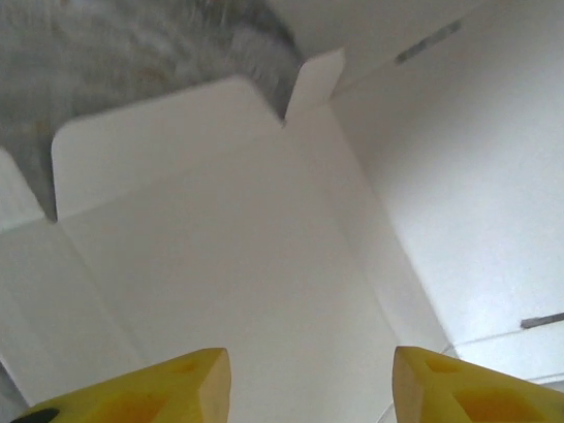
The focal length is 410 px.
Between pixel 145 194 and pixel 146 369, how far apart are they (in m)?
0.132

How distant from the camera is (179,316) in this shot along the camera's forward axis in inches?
7.62

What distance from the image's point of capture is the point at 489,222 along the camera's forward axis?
253 mm

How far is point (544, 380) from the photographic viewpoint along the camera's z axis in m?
0.268

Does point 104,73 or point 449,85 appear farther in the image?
point 449,85

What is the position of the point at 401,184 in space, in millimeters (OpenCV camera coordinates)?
(82, -19, 275)

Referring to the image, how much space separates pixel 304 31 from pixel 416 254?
17.7 cm

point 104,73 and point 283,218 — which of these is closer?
point 104,73

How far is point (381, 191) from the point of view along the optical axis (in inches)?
11.12

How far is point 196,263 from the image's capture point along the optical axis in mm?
205

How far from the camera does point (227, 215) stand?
0.221 meters

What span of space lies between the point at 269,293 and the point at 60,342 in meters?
0.100

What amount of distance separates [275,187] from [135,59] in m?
0.100

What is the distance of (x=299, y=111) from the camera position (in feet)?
0.873

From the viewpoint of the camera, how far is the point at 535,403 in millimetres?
61

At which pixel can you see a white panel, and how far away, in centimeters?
[228, 259], 21.5 centimeters

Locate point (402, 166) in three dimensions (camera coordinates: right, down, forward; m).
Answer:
(0.082, -0.031, 0.272)

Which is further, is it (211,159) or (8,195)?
(211,159)
